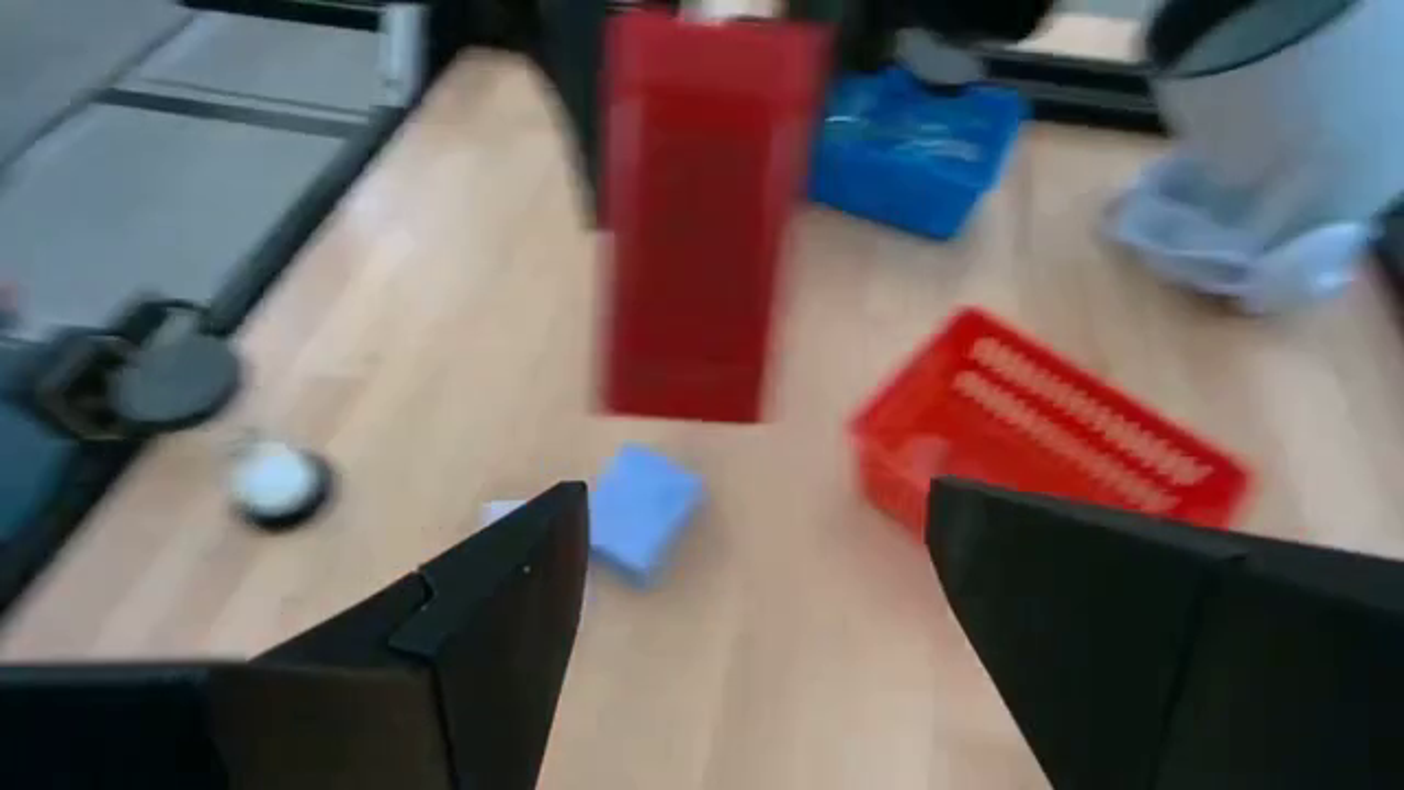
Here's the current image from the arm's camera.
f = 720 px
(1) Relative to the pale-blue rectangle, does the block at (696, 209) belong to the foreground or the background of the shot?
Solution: The foreground
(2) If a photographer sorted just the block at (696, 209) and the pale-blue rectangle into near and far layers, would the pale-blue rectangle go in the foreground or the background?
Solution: The background
